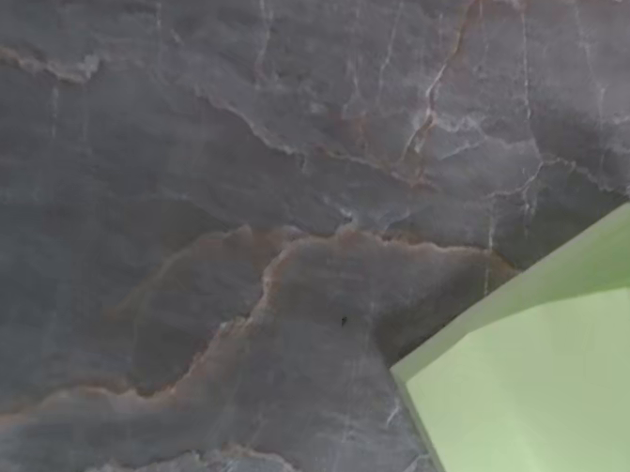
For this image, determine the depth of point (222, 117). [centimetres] The depth is 13.9cm.
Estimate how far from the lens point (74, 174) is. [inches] Maybe 5.4in.
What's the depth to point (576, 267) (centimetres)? I'd estimate 13.2cm.
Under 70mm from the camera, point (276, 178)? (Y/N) N
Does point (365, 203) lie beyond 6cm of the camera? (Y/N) Y
